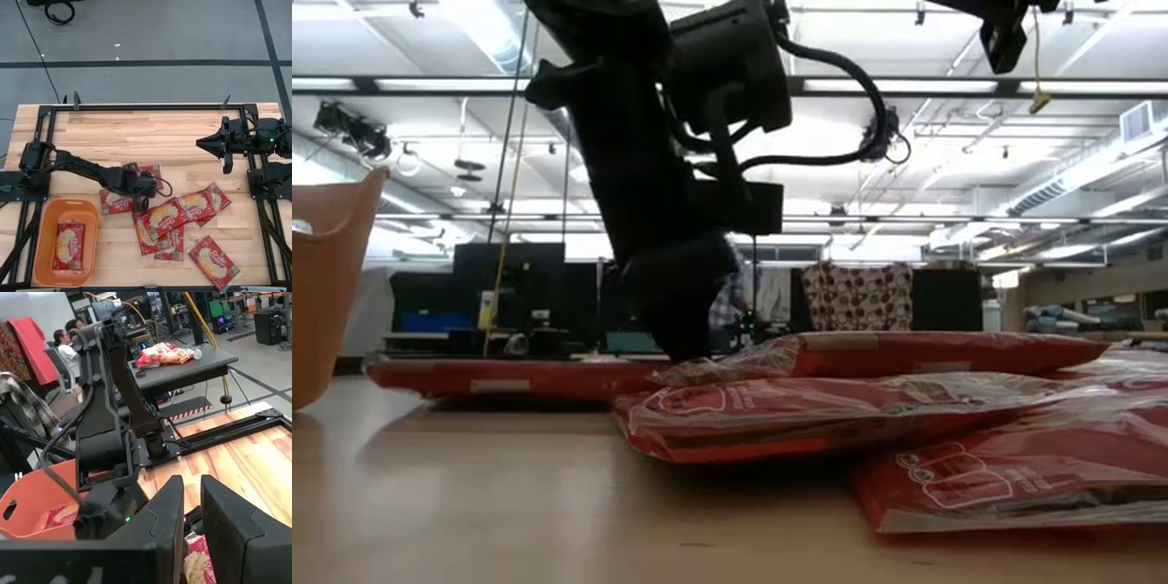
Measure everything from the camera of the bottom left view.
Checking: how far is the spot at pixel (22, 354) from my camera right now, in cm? 477.9 centimeters
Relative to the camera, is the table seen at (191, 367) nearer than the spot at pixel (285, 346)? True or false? true
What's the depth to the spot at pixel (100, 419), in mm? 365 millimeters
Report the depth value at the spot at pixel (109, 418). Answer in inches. 14.3 inches
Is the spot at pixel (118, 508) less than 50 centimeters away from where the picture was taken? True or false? true
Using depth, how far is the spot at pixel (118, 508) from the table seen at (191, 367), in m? 0.849 meters
